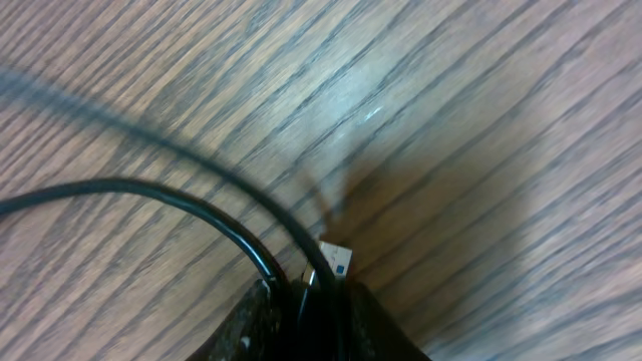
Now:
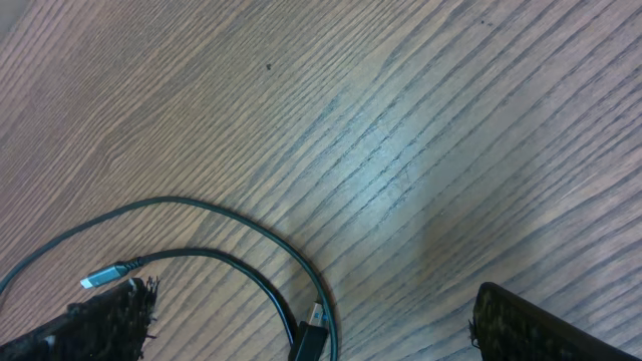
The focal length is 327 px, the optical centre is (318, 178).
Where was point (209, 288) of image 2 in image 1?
[162, 232]
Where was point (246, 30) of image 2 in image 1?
out of view
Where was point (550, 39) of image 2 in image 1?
out of view
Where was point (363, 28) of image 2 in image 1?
out of view
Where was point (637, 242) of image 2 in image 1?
out of view
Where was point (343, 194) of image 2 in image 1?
[443, 42]
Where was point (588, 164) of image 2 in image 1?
out of view
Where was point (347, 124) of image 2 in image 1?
out of view
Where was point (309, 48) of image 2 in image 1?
out of view
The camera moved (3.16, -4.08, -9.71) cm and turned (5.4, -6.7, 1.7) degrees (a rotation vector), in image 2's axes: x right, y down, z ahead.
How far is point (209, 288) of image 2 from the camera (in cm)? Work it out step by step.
Same point in image 1: (162, 232)
Lens distortion: small
Without the rotation = (162, 232) rotated by (-5.4, 6.7, -1.7) degrees = (206, 265)
Disparity in y = 265 - 288 = -23 px
Pixels from centre = 265 - 178 = 87 px
Depth = (focal length · move down - pixels from centre · move ahead) / disparity = (327 · (-4.08) - 87 · (-9.71)) / (-23) = (-1334.16 - (-844.77)) / (-23) = -489.39 / (-23) = 21.3 cm
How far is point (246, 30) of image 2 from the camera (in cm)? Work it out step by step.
Same point in image 1: out of view, so can't triangulate
Depth by eye ≈ 21.5 cm
